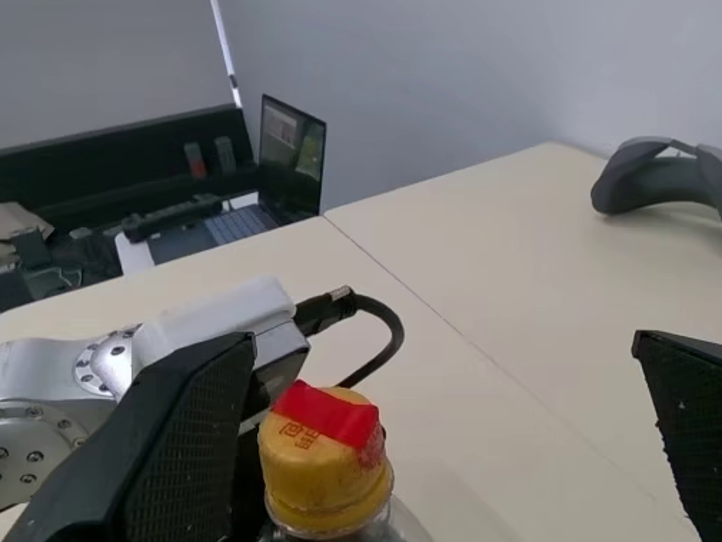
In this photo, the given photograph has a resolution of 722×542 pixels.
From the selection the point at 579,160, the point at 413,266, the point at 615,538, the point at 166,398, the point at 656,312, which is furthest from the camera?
the point at 579,160

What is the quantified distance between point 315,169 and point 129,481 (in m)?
0.86

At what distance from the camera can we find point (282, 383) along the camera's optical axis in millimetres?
178

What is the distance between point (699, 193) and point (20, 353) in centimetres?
60.0

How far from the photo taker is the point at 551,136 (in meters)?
0.84

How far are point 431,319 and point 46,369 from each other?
1.082ft

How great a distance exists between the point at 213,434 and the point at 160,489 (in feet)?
0.06

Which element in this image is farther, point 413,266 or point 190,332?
point 413,266

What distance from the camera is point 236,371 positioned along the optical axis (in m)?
0.09

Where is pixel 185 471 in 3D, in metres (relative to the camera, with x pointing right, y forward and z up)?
(-0.022, 0.072, -0.026)

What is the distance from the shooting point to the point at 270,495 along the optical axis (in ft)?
0.43

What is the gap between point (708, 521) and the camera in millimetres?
78

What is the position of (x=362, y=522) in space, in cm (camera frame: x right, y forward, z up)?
(0.0, 13.0, -5.9)

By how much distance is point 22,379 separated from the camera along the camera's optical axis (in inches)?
8.69

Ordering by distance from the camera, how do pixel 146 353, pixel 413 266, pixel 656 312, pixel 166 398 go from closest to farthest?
pixel 166 398, pixel 146 353, pixel 656 312, pixel 413 266

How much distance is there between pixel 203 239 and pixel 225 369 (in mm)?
960

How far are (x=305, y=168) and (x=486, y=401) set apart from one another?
62.2cm

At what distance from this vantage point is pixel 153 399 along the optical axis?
0.238ft

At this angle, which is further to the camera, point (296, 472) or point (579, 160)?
point (579, 160)

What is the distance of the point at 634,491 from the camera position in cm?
31.7

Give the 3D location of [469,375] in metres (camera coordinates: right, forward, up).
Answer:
(0.083, 0.427, -0.080)

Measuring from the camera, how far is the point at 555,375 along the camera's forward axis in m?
0.41

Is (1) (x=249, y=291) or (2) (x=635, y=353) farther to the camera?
(1) (x=249, y=291)
